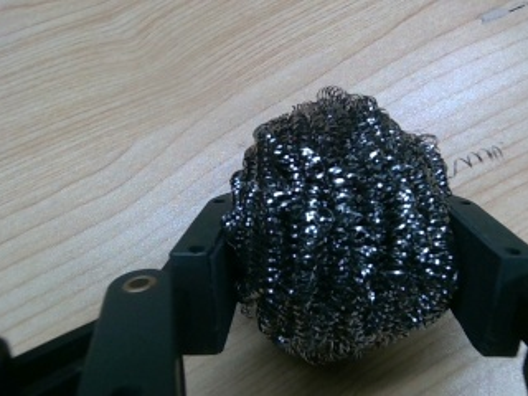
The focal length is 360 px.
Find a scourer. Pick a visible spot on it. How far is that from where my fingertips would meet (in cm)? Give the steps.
Where the fingertips would meet: at (334, 222), depth ~ 11.4 cm
Scourer: at (335, 223), depth ~ 6.9 cm
Ahead = object depth - fingertip depth = 6.9 - 11.4 = -4.5 cm
Right of the fingertips ~ -0.3 cm
Down from the fingertips ~ -0.3 cm
Distance = sqrt(ahead**2 + right**2 + down**2) = sqrt((-4.5)**2 + (-0.3)**2 + (-0.3)**2) = 4.5 cm
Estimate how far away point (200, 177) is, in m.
0.126
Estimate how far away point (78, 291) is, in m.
0.117
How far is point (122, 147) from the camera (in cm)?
13.2
